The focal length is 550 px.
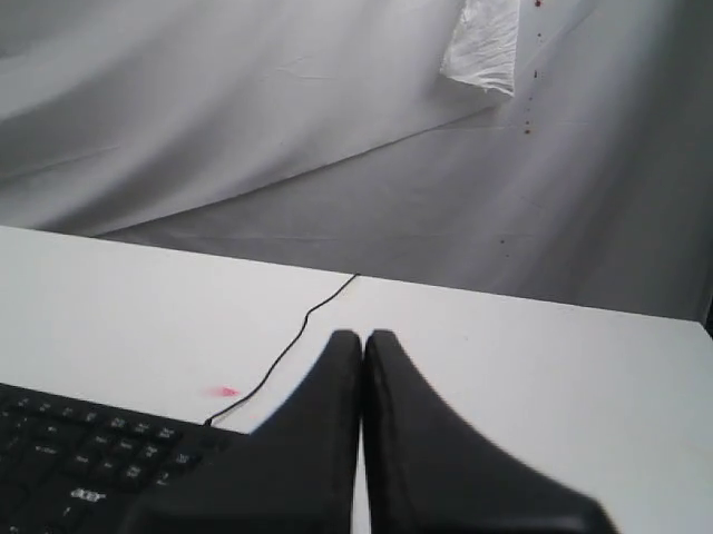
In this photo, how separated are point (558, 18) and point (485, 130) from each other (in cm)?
24.8

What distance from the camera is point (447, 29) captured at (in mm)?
1084

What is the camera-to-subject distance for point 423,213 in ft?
4.116

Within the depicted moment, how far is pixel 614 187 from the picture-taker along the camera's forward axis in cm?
116.2

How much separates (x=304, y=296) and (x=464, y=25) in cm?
67.6

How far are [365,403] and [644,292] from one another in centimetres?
128.4

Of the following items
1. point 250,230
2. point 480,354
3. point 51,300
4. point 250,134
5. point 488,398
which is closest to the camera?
point 488,398

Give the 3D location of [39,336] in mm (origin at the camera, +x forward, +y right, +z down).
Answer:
(541, -309, 90)

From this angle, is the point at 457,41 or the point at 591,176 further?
the point at 591,176

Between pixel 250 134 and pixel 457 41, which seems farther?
pixel 250 134

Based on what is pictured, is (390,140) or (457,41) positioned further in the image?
(390,140)

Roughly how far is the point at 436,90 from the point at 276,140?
0.365 meters

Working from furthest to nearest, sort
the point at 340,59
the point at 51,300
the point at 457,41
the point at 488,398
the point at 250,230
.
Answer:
1. the point at 250,230
2. the point at 340,59
3. the point at 457,41
4. the point at 51,300
5. the point at 488,398

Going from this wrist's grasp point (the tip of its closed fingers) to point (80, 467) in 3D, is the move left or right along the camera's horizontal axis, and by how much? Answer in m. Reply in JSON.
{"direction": "left", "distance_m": 0.172}

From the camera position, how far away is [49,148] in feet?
4.360

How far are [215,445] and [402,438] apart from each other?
0.328 metres

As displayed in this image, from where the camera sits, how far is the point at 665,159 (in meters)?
1.125

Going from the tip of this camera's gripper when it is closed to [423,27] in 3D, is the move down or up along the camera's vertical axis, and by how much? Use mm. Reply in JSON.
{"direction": "up", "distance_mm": 464}

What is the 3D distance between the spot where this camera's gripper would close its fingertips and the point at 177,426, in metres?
0.304

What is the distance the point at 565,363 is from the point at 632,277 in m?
0.766

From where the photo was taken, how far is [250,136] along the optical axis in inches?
48.64

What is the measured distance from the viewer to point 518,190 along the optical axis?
1201 millimetres

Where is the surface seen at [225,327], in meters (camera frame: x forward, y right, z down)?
(0.581, -0.138, 0.088)

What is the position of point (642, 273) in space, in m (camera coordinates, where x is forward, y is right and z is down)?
(1.205, 0.623, 0.062)

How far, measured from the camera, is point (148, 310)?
1.983 ft

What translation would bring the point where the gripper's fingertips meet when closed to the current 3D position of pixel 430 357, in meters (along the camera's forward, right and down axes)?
(0.431, 0.073, 0.080)

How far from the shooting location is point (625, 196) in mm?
1164
